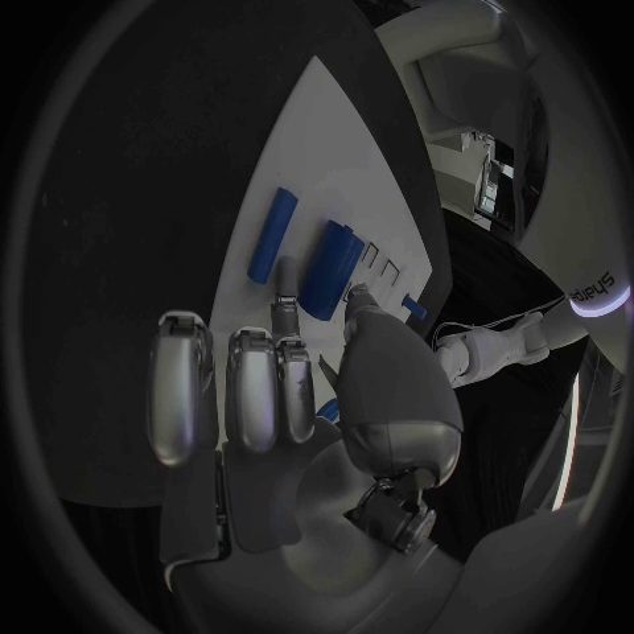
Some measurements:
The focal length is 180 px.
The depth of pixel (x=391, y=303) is 26 centimeters.
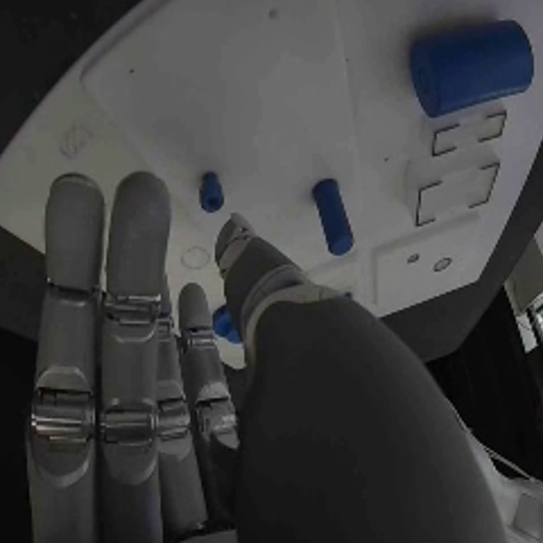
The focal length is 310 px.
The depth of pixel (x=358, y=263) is 29 centimeters.
